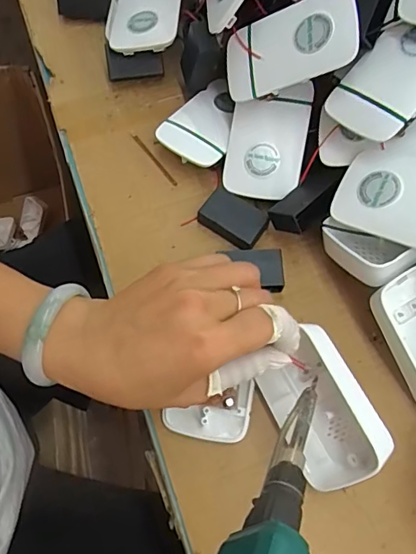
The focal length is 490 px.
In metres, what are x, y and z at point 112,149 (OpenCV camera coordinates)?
(-0.081, -0.108, 0.414)

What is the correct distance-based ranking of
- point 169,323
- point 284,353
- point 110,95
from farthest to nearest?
point 110,95 > point 284,353 > point 169,323

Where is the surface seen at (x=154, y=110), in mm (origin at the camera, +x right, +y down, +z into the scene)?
(-47, -146, 427)

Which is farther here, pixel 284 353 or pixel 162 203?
pixel 162 203

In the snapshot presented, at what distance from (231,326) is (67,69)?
31.2 cm

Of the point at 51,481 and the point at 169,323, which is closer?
the point at 169,323

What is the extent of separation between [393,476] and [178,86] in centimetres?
34.8

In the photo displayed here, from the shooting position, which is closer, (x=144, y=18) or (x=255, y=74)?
(x=255, y=74)

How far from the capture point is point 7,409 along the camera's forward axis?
448mm

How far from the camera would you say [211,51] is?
38.0 centimetres

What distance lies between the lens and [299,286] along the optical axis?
0.372m

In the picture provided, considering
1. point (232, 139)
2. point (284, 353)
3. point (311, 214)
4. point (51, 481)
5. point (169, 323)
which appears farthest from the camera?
point (51, 481)

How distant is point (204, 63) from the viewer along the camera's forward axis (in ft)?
1.277

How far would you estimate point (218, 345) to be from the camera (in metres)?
0.252

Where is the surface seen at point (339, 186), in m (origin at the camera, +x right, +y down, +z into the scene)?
(0.092, -0.063, 0.344)

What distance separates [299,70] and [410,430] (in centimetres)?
25.4

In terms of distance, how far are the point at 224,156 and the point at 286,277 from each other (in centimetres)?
10.6

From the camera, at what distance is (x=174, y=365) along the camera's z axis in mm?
254

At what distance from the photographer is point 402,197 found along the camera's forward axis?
1.052 ft

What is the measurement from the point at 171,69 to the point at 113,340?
275 mm

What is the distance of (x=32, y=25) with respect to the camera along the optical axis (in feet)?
1.501

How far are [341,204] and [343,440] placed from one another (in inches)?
6.12

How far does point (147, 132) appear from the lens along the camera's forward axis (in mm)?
416
